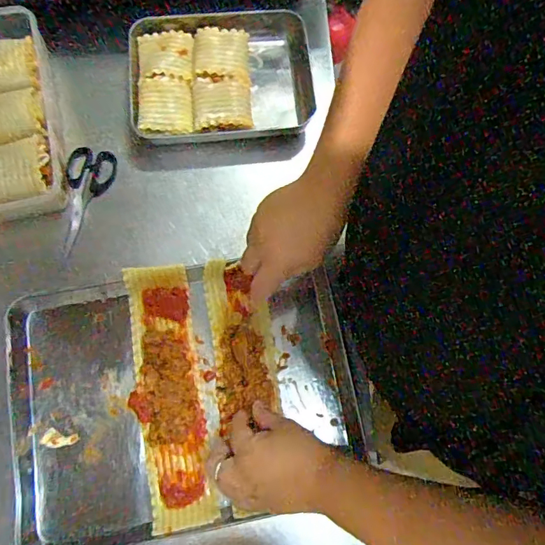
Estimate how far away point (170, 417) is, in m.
0.538
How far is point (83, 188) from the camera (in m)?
0.617
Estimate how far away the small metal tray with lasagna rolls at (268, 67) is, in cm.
67.0
